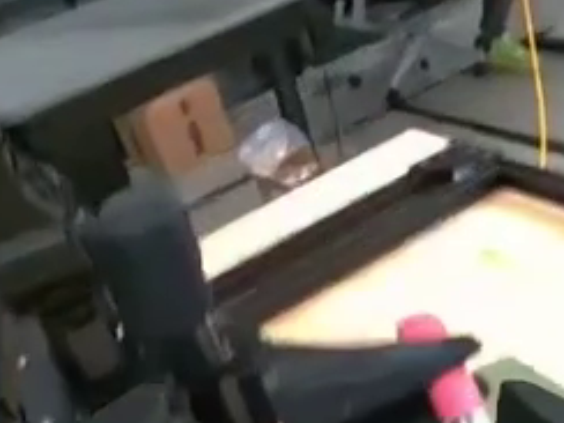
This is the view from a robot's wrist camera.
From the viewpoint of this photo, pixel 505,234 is 58 centimeters away.
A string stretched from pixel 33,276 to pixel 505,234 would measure 44 centimeters.
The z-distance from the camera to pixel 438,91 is 327 centimeters.
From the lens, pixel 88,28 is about 119 centimeters away.
